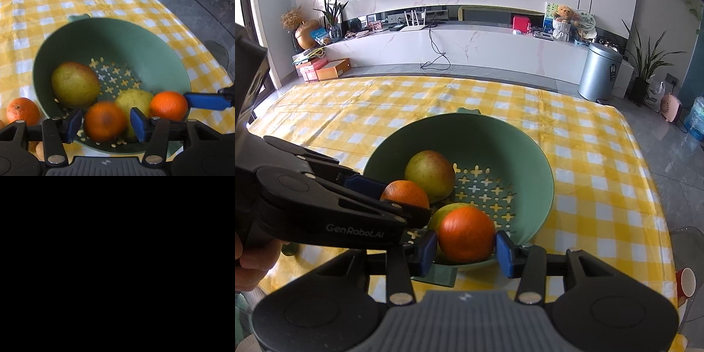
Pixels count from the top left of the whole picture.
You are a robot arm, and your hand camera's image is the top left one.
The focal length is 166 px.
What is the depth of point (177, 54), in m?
0.356
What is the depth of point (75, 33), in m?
0.234
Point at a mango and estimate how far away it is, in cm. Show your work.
Pixel: (75, 84)
Edges: (51, 84), (100, 86)
Apparent size = sqrt((100 - 51)^2 + (86 - 84)^2) = 49 px
Physical size ≈ 6.3 cm
Distance = focal length * physical size / apparent size = 166 * 6.3 / 49 = 21.3 cm
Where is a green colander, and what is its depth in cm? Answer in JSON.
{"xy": [149, 48], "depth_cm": 25.7}
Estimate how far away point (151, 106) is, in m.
0.170
